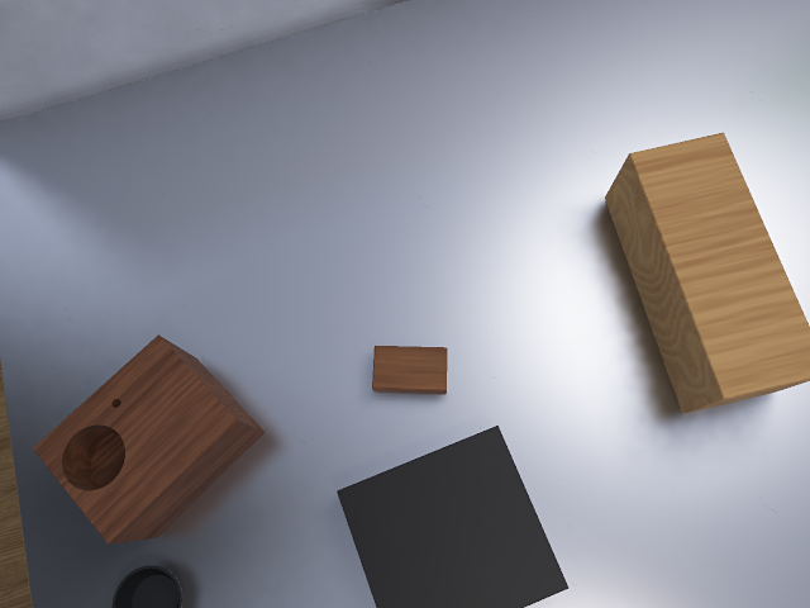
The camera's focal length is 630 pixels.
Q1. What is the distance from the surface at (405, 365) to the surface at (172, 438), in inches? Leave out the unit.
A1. 7

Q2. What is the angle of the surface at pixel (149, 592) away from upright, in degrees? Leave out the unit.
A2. 90

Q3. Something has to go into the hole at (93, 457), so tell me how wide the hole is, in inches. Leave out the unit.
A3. 2

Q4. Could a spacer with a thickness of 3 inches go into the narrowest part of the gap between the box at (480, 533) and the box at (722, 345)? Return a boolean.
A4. true

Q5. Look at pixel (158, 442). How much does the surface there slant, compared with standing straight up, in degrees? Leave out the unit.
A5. 90

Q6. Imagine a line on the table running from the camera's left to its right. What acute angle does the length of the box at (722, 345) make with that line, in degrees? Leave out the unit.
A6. 77

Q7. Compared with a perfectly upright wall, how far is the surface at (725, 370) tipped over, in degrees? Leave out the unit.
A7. 90

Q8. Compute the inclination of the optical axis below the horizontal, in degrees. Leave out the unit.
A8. 72

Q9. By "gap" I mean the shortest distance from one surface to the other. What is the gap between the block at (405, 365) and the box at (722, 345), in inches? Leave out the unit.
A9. 7

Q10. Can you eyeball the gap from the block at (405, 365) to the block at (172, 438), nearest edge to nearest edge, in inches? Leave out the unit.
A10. 4

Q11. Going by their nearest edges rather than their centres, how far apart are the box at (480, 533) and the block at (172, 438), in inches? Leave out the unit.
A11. 3

